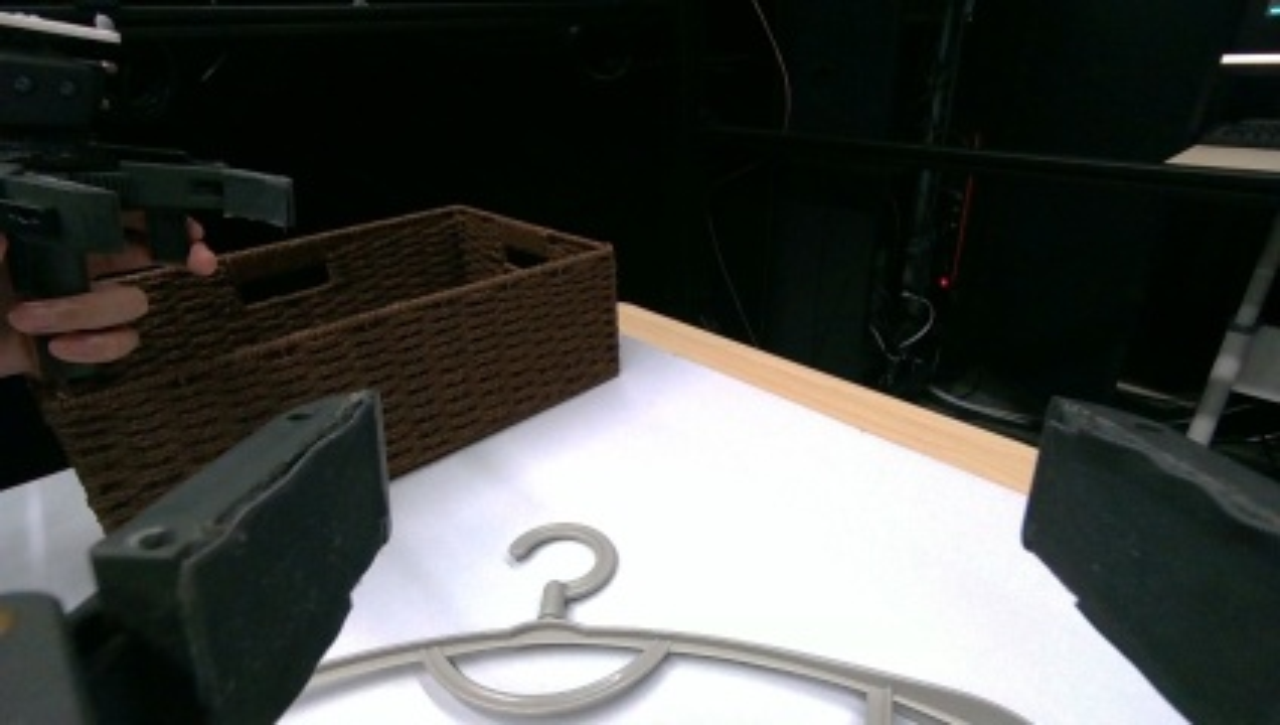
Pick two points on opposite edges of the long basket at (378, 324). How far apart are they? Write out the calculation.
Real span ≈ 37.1 cm
Opposite edges: (49, 420), (614, 300)
Span in the image = √((614 − 49)² + (420 − 300)²) = 578 px
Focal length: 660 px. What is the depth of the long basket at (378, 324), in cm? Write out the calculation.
Depth = focal length × real span ÷ span in the image = 660 × 37.1 ÷ 578 = 42.4 cm
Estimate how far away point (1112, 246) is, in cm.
129.5
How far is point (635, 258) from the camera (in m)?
1.482
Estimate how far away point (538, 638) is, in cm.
33.5
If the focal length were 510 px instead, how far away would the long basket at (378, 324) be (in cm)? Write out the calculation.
Depth = focal length × real span ÷ span in the image = 510 × 37.1 ÷ 578 = 32.7 cm
